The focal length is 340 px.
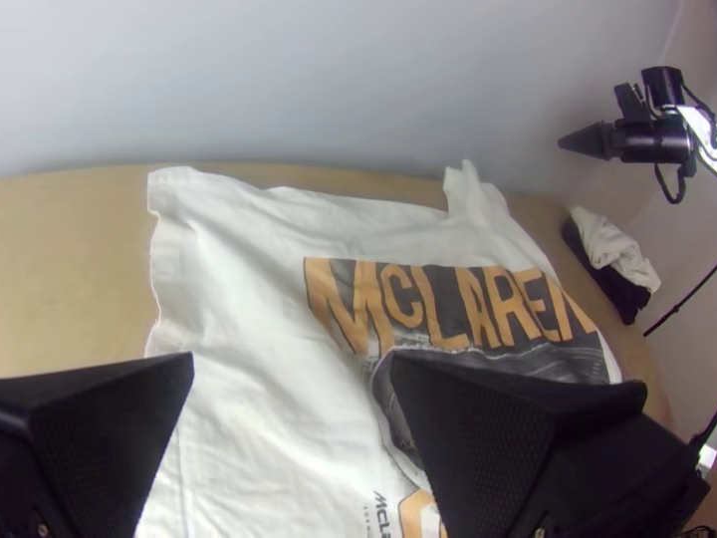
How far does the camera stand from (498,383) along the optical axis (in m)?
0.07

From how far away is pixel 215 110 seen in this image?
0.43 metres

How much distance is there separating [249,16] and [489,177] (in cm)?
63.6

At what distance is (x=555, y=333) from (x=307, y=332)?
33.6cm

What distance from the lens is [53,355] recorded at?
7.18 inches

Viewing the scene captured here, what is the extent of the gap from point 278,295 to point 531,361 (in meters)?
0.30

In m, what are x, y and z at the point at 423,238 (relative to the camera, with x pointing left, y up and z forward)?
(-0.083, 0.038, 0.427)

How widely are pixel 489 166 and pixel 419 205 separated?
37.1 cm

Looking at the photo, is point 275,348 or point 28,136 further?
point 28,136

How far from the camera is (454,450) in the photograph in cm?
7.5

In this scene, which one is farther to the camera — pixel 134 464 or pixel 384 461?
pixel 384 461

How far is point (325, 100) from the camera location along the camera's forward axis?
0.49 metres

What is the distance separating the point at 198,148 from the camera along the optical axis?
0.47m

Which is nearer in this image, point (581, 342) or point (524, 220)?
point (581, 342)

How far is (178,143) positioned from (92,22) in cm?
24.1

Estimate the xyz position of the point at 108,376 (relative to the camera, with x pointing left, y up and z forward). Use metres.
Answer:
(0.051, -0.023, 0.055)

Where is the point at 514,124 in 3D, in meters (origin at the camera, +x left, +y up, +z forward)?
(-0.359, 0.314, 0.660)

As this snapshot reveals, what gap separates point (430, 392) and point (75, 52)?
1.714 feet

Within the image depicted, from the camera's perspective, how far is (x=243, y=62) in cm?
39.1

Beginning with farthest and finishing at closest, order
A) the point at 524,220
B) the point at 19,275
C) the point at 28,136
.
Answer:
the point at 524,220
the point at 28,136
the point at 19,275

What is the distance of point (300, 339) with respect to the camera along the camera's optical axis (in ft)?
0.85

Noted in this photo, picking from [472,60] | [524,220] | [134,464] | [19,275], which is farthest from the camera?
[524,220]

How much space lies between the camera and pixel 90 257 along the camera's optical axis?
0.808ft
